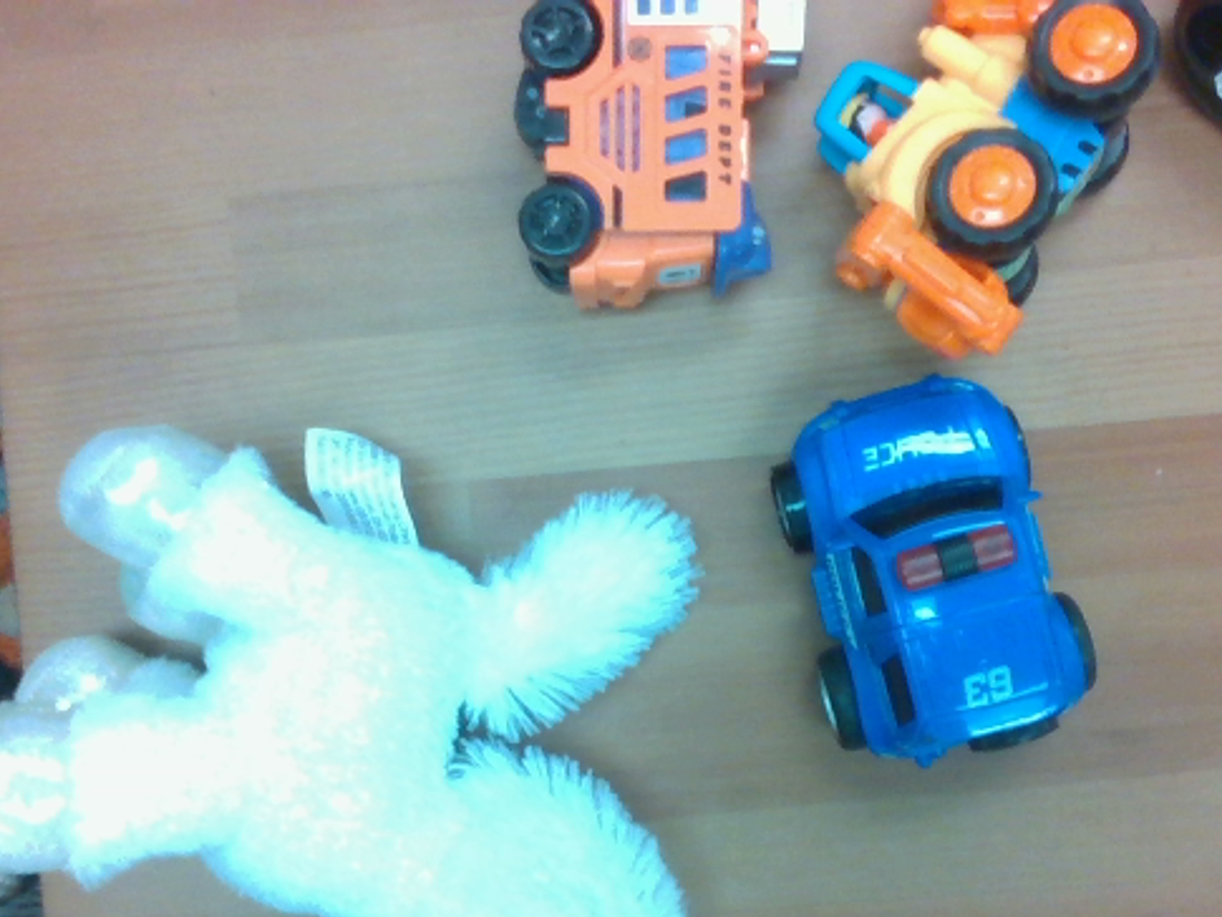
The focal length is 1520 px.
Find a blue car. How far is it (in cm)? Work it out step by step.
Position in the image: (903, 484)
Endpoints: (878, 394), (980, 750)
Size in pixels = sqrt((980 - 878)**2 + (750 - 394)**2) = 370 px
Real size ~ 9.7 cm
Depth = focal length * real size / size in pixels = 1520 * 9.7 / 370 = 39.8 cm
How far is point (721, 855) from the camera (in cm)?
43.1
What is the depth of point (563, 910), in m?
0.381
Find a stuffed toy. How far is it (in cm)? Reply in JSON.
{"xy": [333, 762], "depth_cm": 36.4}
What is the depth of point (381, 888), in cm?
37.1
